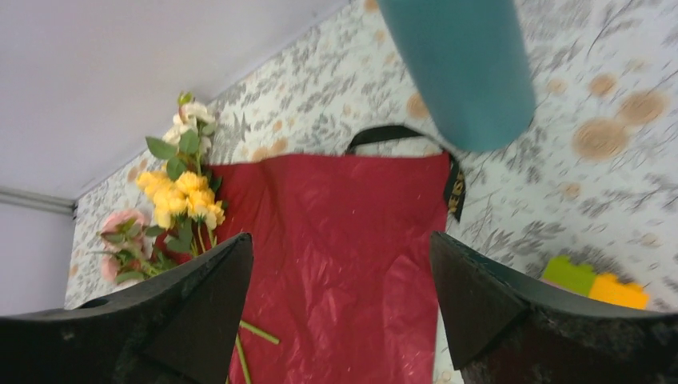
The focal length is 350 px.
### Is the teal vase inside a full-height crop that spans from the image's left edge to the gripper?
no

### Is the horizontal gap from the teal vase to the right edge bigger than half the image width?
no

